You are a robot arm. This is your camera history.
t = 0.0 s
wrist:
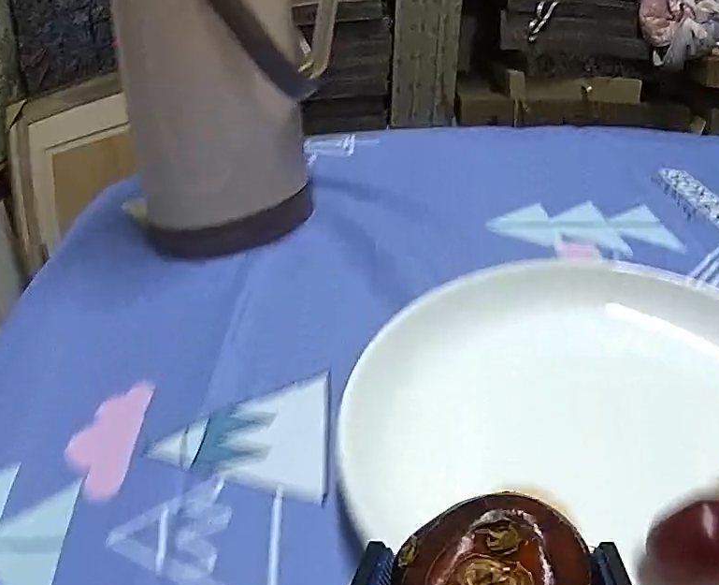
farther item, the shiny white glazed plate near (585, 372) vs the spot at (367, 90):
the spot at (367, 90)
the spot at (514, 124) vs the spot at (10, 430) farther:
the spot at (514, 124)
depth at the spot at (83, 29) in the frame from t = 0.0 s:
1304 mm
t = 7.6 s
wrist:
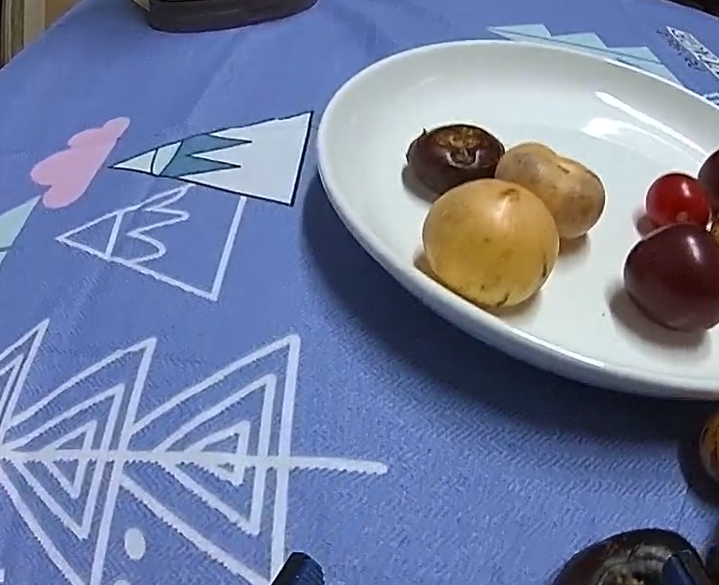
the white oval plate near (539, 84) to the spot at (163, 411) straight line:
269 mm
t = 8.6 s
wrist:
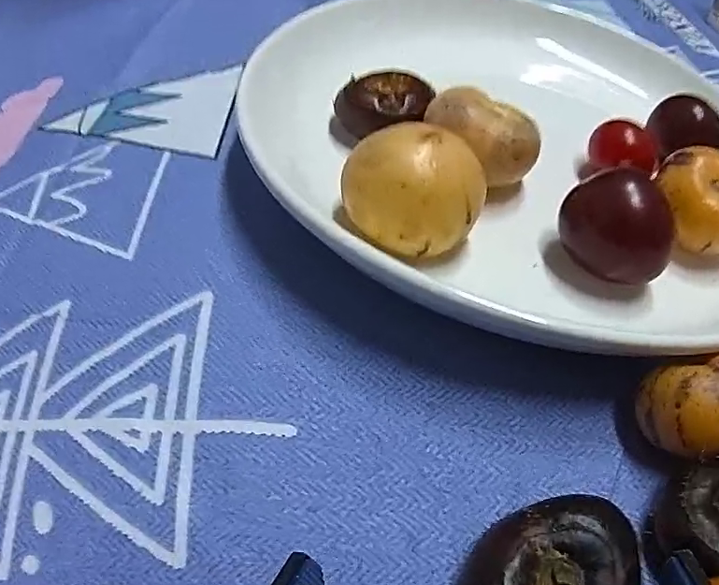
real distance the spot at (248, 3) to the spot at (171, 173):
204 mm
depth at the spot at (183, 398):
162 mm
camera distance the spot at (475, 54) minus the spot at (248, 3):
-69 mm
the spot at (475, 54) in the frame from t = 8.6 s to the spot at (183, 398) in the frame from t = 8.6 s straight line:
238 mm
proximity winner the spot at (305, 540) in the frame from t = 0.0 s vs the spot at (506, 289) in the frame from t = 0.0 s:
the spot at (305, 540) in the frame from t = 0.0 s
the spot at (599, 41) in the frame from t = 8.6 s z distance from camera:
299 mm
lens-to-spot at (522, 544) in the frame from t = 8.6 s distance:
117 mm
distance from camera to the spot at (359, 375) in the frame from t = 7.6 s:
188 mm
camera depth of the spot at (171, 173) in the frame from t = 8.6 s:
231 mm
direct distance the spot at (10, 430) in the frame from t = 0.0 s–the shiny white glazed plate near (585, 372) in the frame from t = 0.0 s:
357 mm
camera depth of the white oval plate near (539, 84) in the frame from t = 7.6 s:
316 mm
